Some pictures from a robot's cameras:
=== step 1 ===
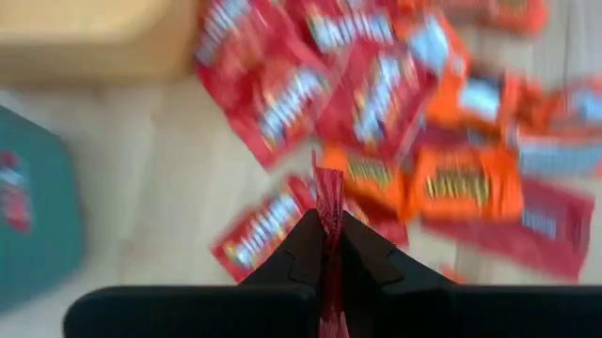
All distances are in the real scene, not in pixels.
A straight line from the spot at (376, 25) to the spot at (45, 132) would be 24.0 centimetres long.
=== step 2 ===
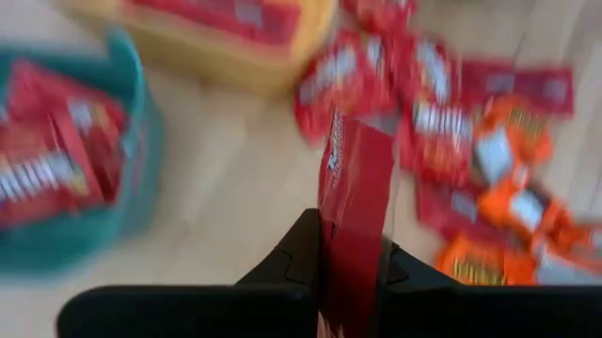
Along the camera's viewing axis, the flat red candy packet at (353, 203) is 6.5 centimetres out.
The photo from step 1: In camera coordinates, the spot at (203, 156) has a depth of 23.0 centimetres.
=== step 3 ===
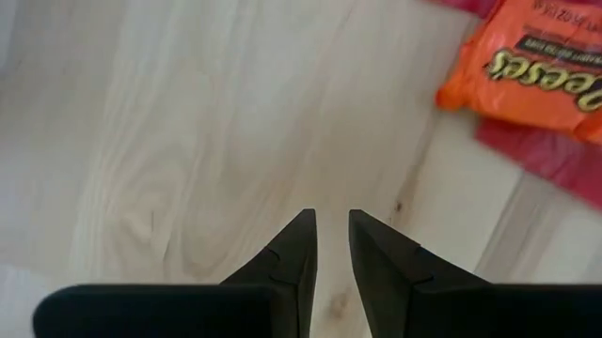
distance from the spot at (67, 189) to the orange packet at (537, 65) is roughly 20.8 centimetres
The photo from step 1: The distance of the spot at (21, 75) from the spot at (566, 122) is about 37.5 centimetres.
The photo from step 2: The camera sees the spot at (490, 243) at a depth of 24.7 centimetres.
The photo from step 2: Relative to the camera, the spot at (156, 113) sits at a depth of 21.6 centimetres.
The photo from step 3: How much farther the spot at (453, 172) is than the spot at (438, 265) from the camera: 7.0 centimetres.
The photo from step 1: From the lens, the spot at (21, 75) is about 20.8 centimetres away.
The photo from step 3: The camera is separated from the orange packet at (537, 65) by 11.2 centimetres.
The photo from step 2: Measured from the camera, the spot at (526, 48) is 29.9 centimetres away.
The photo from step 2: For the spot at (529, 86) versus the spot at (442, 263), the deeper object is the spot at (529, 86).
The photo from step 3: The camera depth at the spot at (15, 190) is 14.5 centimetres.
